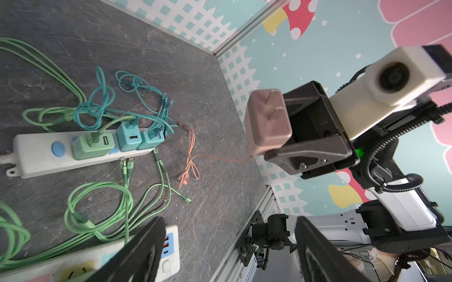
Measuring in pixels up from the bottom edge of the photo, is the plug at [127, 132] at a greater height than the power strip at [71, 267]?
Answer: yes
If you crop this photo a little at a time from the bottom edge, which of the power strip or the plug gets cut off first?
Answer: the power strip
